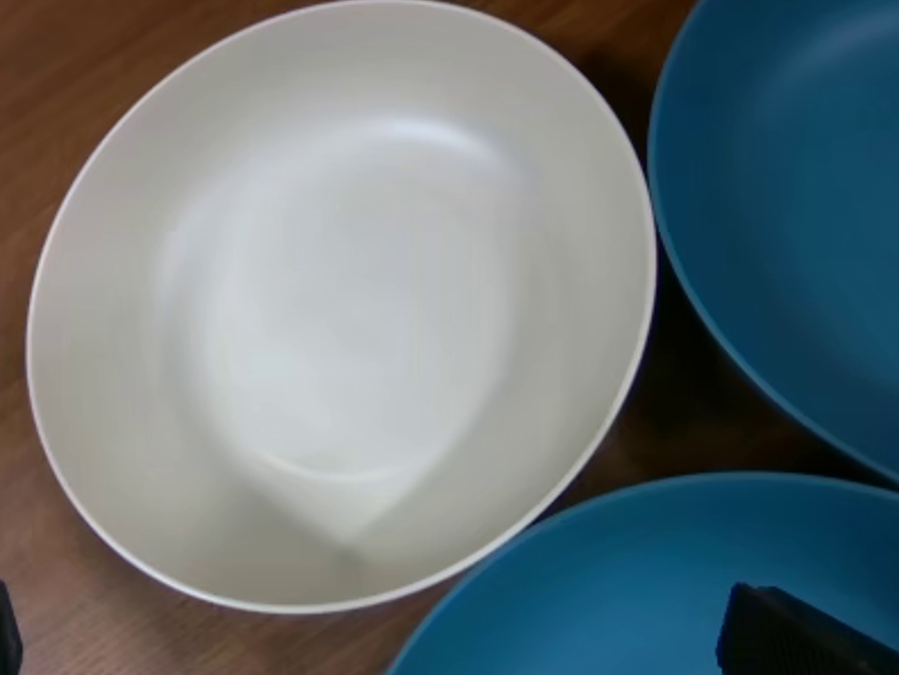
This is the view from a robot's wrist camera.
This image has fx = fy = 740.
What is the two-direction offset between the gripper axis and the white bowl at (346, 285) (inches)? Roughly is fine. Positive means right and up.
[-1, -1]
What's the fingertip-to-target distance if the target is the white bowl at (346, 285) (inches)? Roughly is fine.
8
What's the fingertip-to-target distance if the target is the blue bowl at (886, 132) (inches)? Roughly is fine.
10
